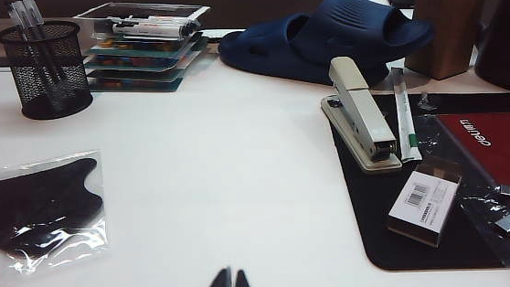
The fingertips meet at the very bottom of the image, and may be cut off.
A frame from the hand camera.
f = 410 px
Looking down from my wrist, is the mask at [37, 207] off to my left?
Yes

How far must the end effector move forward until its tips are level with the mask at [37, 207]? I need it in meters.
0.202 m

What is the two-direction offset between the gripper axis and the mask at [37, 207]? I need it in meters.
0.197 m left; 0.172 m down

